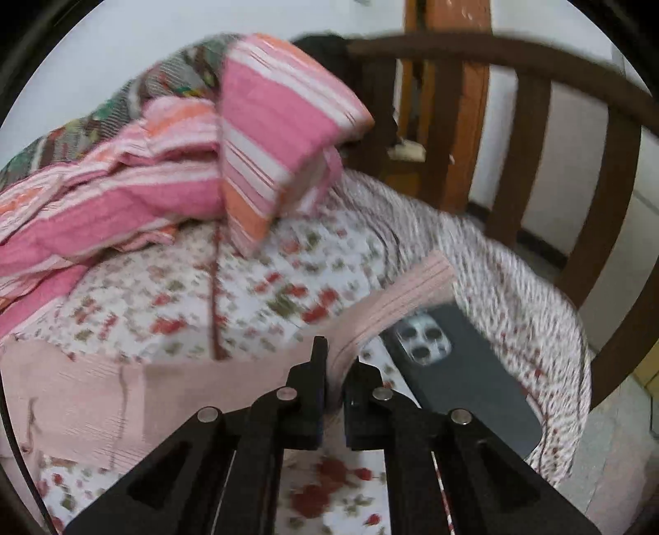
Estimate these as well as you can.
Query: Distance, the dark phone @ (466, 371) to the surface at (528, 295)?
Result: 10.8 cm
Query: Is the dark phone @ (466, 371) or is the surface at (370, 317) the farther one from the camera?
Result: the dark phone @ (466, 371)
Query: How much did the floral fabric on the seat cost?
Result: The photo can't show its price.
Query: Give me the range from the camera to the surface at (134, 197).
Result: 25.8 cm
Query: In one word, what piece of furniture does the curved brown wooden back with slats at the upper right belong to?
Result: Chair
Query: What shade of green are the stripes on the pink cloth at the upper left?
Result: They aren't green; they're white and orange.
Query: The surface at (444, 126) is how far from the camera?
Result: 26.2 cm
